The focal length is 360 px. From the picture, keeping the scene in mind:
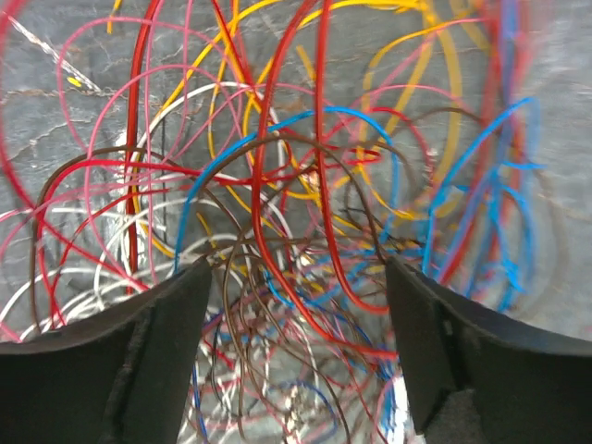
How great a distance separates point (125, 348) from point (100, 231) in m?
0.109

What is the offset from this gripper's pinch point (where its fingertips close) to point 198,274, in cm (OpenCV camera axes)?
(-3.6, 0.0, -1.7)

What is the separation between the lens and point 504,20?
0.188 m

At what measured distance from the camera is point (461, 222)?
0.214 metres

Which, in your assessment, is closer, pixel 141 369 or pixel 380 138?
pixel 141 369

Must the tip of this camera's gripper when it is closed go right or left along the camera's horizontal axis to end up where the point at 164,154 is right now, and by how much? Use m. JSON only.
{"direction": "left", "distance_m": 0.062}

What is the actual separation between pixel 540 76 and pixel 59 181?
254mm

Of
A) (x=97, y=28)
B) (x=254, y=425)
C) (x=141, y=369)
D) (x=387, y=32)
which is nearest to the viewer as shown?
(x=141, y=369)

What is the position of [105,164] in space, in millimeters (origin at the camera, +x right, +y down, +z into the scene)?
(-89, -27, 163)

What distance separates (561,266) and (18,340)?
1.051ft

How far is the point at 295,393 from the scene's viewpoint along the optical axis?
0.215m

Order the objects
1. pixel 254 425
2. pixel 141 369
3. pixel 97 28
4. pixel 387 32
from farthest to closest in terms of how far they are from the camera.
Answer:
pixel 254 425 → pixel 387 32 → pixel 97 28 → pixel 141 369

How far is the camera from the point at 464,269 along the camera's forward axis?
223 mm

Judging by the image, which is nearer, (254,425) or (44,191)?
(44,191)

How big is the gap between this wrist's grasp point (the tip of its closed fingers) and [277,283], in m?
0.047

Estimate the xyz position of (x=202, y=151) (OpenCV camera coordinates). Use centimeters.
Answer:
(-4.7, -3.4, 17.0)

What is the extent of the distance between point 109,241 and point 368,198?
13.1 cm

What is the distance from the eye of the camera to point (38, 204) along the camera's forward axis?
0.162 meters

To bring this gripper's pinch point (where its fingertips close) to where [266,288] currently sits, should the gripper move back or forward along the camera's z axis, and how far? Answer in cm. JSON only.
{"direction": "forward", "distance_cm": 4.3}

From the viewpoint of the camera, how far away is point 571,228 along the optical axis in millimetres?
234

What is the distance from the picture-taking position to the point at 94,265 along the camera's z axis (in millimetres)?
171

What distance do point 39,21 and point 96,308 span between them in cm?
12.7

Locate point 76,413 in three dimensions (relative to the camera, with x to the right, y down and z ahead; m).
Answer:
(-0.039, 0.033, 0.062)

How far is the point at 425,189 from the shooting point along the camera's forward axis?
0.203 meters

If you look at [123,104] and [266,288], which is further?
[266,288]

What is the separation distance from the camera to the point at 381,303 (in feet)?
0.697

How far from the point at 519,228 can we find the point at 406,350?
151mm
